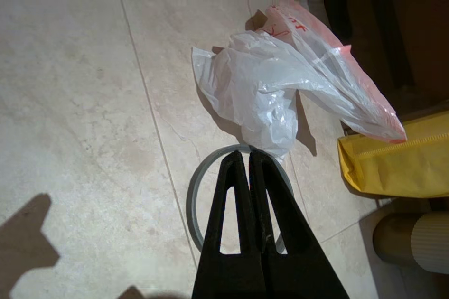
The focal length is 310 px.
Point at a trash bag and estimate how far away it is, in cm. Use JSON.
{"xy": [274, 62], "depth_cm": 50.7}
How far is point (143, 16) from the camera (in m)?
0.567
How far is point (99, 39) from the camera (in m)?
0.521
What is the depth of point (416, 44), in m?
0.937
